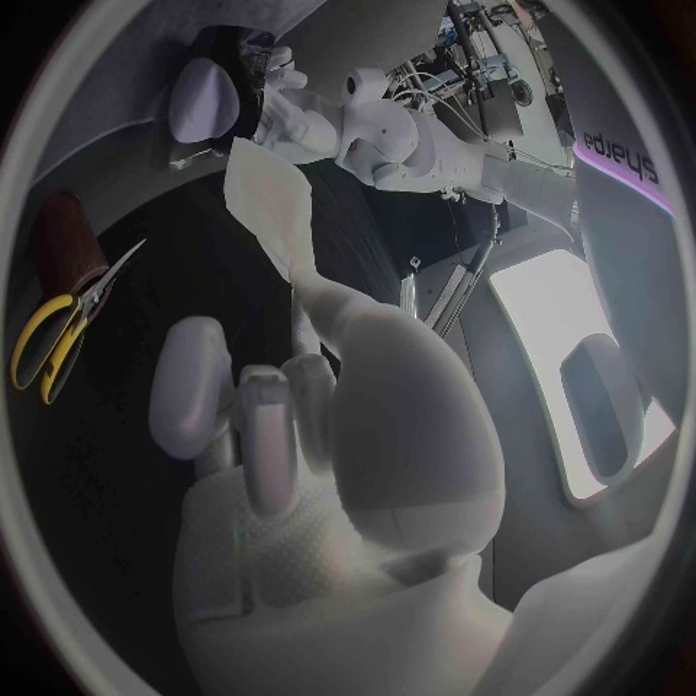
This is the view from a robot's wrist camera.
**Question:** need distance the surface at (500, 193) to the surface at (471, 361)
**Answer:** 1452 mm

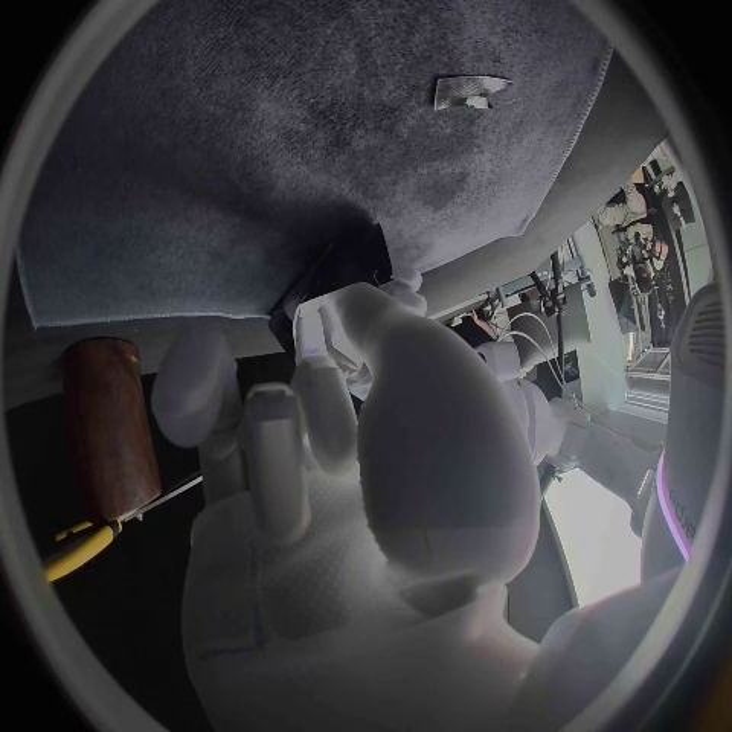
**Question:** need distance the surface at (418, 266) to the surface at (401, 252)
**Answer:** 48 mm

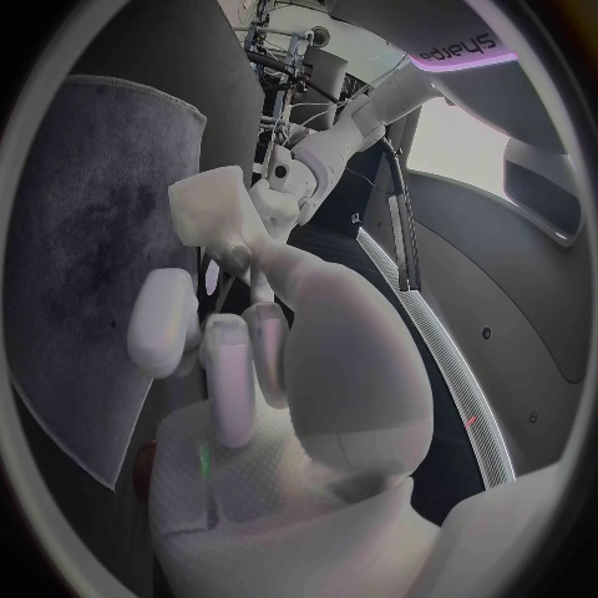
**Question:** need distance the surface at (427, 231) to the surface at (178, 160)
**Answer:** 1943 mm

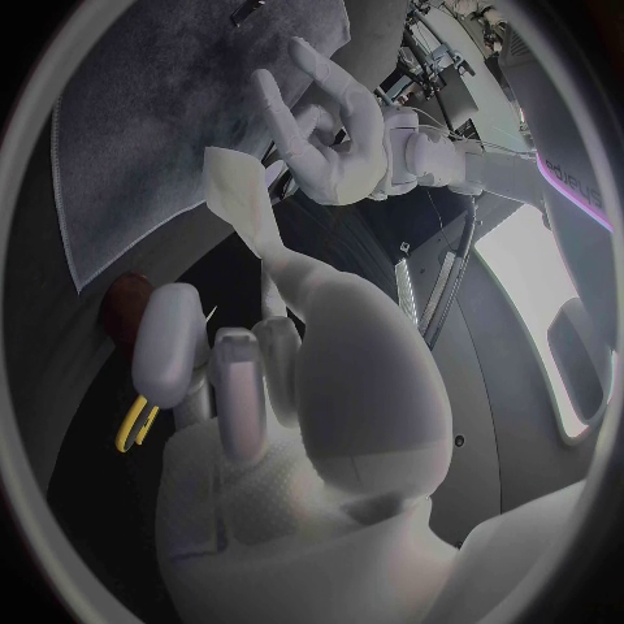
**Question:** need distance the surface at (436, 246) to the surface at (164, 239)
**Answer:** 2846 mm

